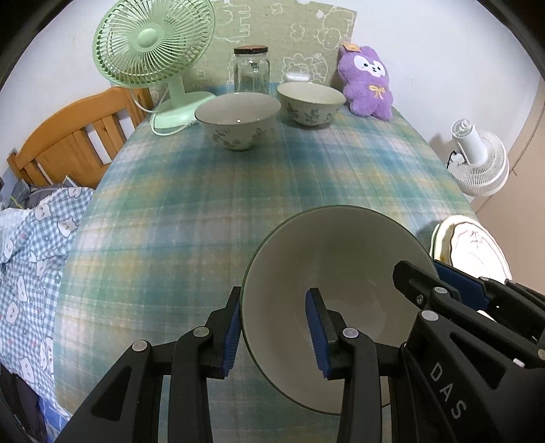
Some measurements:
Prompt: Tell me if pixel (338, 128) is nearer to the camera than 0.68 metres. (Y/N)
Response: Y

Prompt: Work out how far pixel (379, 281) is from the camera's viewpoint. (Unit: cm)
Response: The depth is 13.6 centimetres.

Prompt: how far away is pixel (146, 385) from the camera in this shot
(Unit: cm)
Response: About 4.6 centimetres.

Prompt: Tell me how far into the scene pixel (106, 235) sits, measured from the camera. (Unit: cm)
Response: About 21.5 centimetres.

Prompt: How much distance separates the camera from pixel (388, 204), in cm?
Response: The camera is 25.6 centimetres from pixel (388, 204).

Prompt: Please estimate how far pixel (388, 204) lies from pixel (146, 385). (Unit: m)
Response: 0.304 metres or so.

